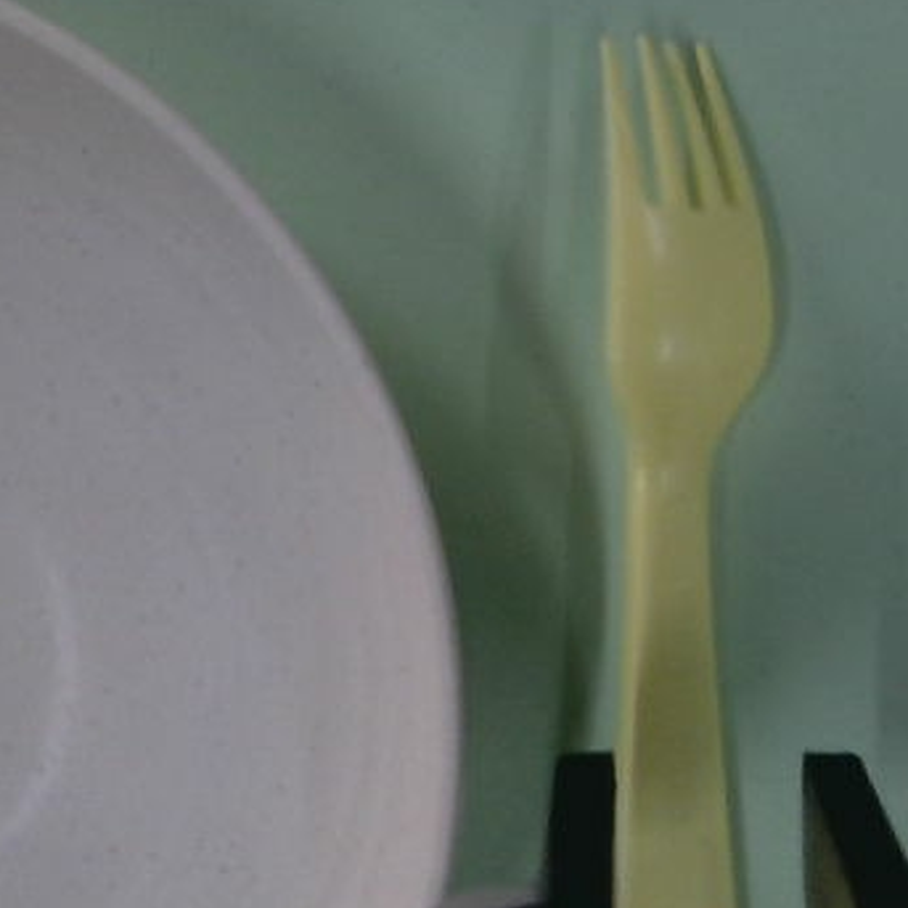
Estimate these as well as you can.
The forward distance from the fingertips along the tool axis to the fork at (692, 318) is 0.015 m.
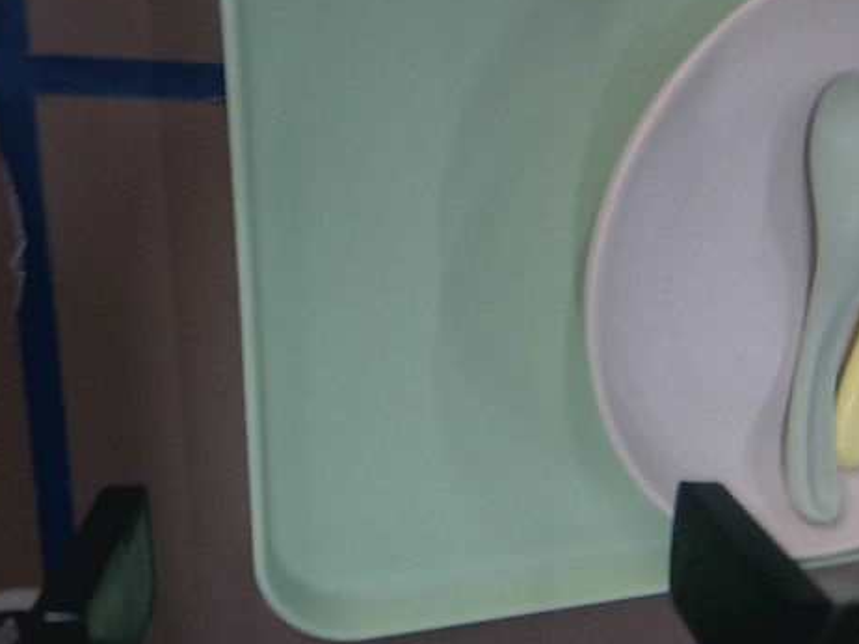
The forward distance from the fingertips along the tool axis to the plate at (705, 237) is 0.126 m.
